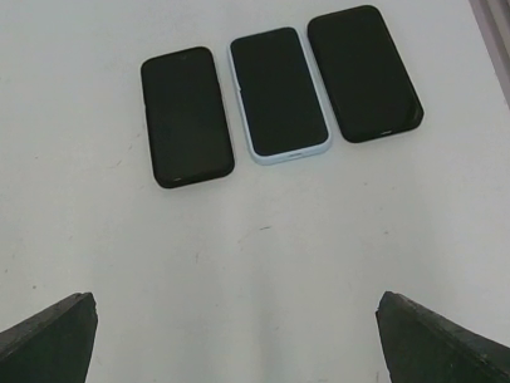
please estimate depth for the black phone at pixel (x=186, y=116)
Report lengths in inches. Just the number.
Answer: 18.4
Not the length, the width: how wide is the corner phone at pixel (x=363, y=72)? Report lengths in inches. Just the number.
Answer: 3.0
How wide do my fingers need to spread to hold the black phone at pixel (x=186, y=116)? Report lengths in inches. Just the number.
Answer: 2.9
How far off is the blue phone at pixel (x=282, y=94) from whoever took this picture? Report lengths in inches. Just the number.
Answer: 18.2
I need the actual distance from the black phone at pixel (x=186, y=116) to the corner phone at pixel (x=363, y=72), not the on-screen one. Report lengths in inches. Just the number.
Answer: 6.8
